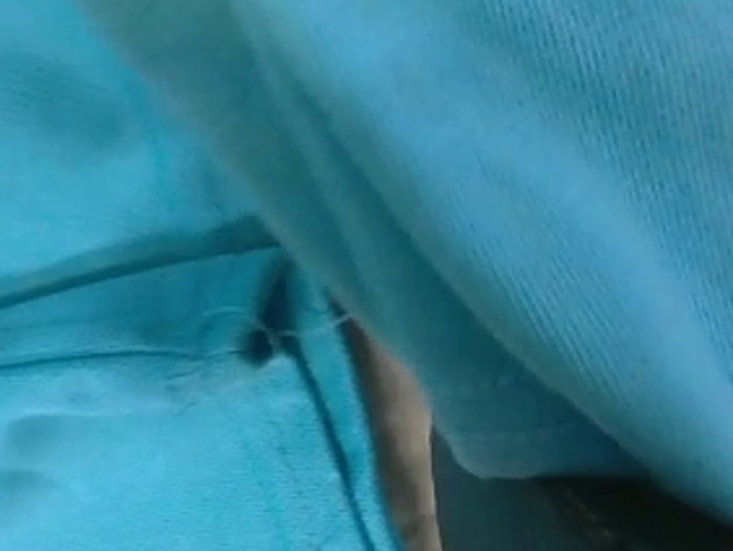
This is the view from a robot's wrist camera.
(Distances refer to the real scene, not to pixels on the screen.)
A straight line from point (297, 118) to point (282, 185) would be 1.3 cm long.
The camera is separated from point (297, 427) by 20.6 cm.
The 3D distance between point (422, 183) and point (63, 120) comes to 11.5 cm.
